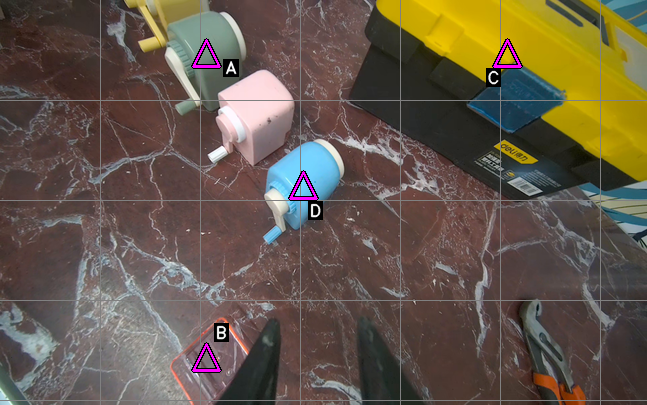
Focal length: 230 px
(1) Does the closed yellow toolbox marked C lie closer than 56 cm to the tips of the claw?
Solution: Yep
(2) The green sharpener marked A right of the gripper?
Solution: Nope
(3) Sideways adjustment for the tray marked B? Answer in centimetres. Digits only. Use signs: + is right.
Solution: -11
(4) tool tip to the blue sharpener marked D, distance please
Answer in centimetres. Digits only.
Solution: 13
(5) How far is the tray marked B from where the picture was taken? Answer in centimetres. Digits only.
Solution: 22
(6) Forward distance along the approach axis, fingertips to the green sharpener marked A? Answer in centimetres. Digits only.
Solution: 21
